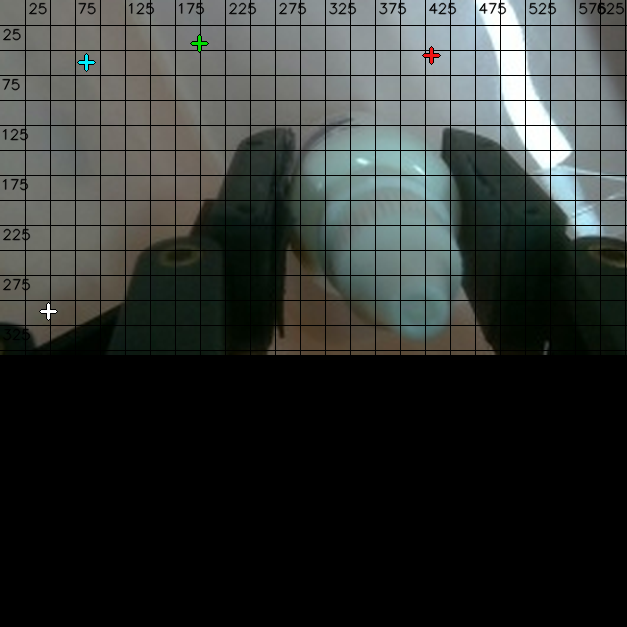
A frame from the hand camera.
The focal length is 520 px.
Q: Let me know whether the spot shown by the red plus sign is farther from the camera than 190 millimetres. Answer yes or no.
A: No.
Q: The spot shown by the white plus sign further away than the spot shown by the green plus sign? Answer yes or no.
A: Yes.
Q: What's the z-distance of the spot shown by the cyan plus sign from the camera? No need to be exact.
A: 157 millimetres.
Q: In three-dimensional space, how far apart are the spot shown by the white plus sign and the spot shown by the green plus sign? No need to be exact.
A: 104 millimetres.
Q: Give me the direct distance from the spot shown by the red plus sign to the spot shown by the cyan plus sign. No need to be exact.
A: 105 millimetres.
